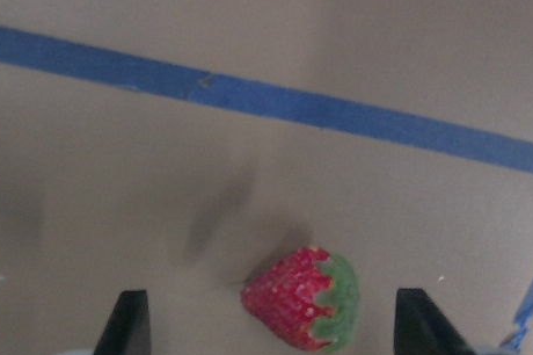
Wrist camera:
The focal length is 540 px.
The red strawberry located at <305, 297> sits 0.01 m from the gripper's fingertips.
